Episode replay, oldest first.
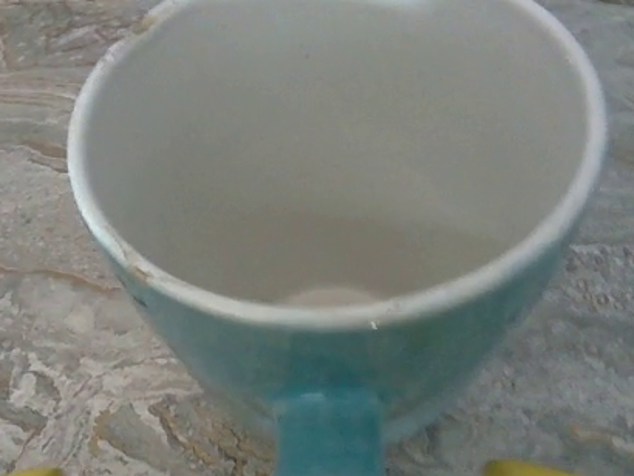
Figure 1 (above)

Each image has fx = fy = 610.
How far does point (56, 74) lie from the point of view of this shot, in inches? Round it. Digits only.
11
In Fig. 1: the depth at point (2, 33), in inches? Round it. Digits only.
12
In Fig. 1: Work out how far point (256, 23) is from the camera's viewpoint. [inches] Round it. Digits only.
5
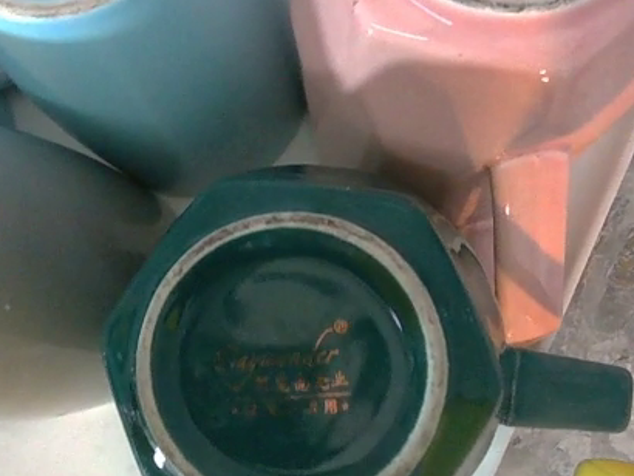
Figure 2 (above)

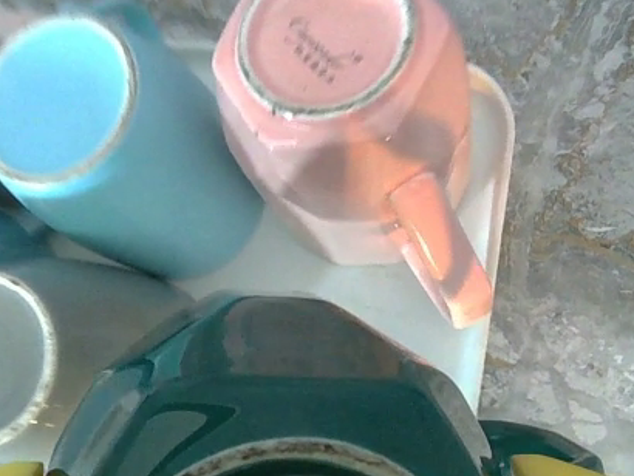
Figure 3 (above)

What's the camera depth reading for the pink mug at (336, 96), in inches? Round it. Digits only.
6
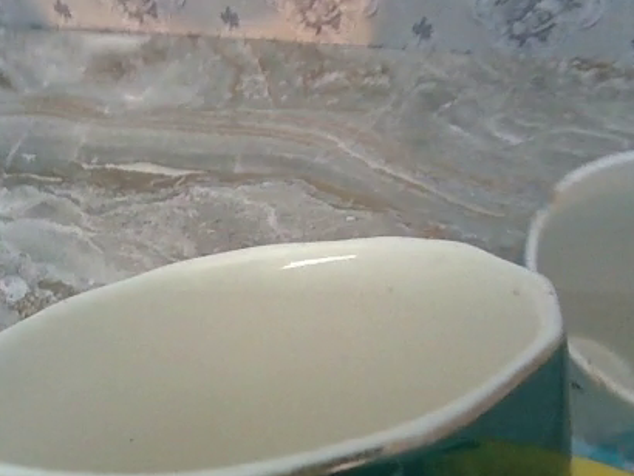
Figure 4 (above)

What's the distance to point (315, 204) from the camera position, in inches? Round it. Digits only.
12
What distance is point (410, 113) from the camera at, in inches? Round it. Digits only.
13
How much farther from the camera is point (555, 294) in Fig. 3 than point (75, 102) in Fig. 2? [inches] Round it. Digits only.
4
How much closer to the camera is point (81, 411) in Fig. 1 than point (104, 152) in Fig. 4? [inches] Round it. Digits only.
7
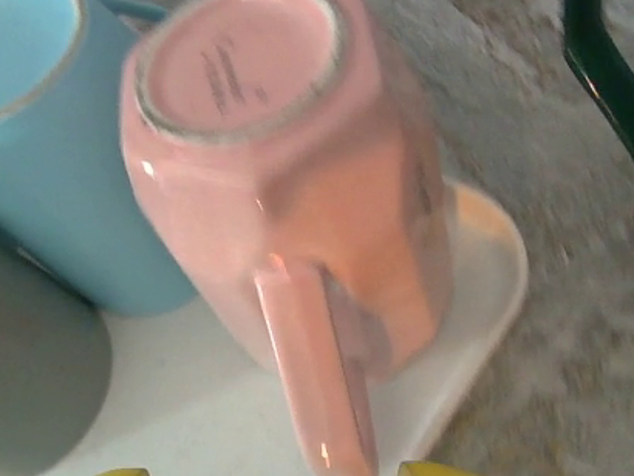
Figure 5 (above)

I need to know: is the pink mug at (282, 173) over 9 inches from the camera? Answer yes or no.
no
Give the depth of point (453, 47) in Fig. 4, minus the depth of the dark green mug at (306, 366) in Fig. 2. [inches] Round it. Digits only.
11
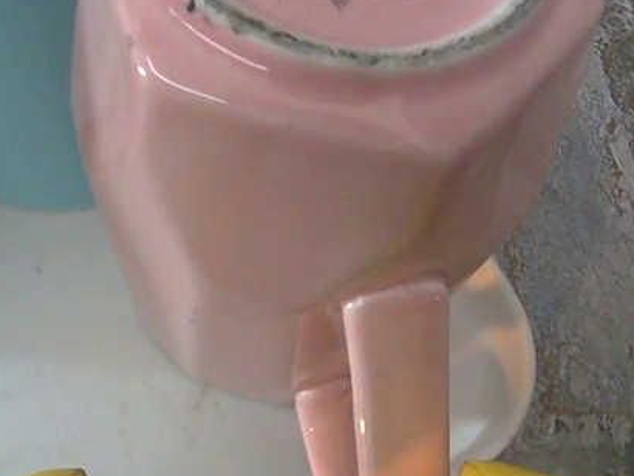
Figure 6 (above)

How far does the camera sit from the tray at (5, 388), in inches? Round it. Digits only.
6
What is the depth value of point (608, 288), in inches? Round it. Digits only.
7
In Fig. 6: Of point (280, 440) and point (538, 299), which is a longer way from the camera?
point (538, 299)
